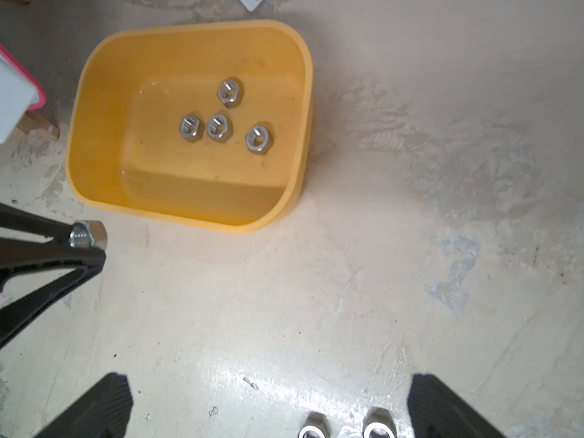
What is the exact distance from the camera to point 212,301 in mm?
307

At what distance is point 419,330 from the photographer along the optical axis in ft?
0.842

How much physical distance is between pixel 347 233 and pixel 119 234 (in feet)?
0.876

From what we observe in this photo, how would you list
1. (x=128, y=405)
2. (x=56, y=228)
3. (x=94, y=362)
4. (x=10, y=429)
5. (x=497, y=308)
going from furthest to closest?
(x=10, y=429) > (x=94, y=362) > (x=497, y=308) > (x=56, y=228) > (x=128, y=405)

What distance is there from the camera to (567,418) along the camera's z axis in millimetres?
228

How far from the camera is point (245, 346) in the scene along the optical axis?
29.3 cm

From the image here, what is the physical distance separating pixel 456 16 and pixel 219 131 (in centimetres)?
23.8

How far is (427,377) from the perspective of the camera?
0.304 feet

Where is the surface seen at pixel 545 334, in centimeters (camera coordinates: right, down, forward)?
(18.7, 8.0, 23.6)

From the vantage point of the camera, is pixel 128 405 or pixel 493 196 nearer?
pixel 128 405

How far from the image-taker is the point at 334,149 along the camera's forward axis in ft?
0.952

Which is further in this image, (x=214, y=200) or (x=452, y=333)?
(x=214, y=200)

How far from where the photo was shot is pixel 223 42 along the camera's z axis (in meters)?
0.274

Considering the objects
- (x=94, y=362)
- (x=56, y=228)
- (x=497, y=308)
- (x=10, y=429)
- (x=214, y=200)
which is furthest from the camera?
(x=10, y=429)

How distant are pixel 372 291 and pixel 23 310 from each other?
0.245 meters

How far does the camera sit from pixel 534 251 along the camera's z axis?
0.800 feet

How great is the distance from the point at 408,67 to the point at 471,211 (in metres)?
0.130

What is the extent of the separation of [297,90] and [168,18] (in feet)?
0.658

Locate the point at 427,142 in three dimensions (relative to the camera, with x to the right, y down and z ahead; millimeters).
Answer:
(115, -62, 271)

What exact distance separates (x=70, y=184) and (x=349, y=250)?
0.279 metres

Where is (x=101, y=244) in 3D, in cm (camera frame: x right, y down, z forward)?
(-12.3, 1.5, 18.4)

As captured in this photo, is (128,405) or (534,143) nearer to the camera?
(128,405)

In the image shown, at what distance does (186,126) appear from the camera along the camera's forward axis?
1.058 feet
